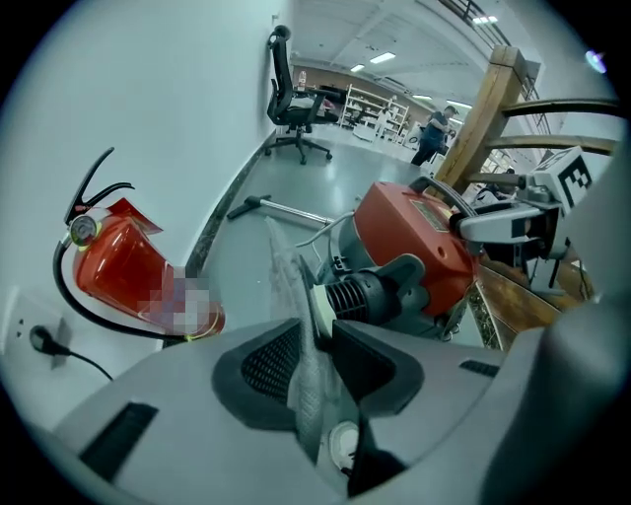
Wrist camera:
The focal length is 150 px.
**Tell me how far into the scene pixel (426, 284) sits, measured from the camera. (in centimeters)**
13.6 centimeters

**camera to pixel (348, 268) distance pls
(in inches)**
8.6 inches

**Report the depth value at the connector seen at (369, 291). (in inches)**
5.2 inches

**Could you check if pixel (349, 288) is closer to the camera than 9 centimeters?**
Nope

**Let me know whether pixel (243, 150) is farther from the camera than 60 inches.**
Nope

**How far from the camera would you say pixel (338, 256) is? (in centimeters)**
22.8 centimeters

